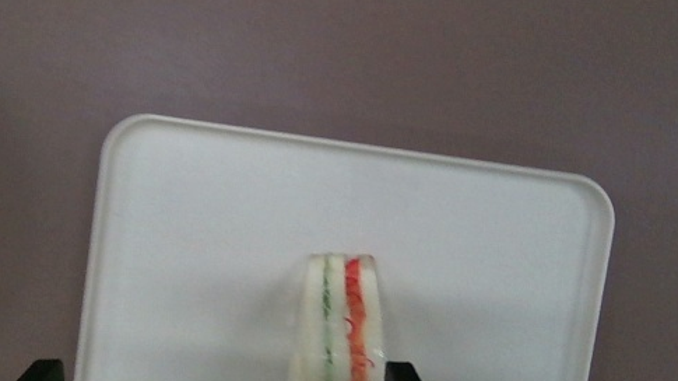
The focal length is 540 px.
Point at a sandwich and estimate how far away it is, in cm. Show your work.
Position in the image: (343, 363)
Opposite edges: (290, 361), (385, 361)
Apparent size = 385 - 290 = 95 px
True size: about 6.8 cm
Distance = focal length * true size / apparent size = 540 * 6.8 / 95 = 38.7 cm
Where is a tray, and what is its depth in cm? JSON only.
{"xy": [182, 216], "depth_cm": 40.4}
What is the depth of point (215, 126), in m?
0.400
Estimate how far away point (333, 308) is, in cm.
38.6
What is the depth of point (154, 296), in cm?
40.7
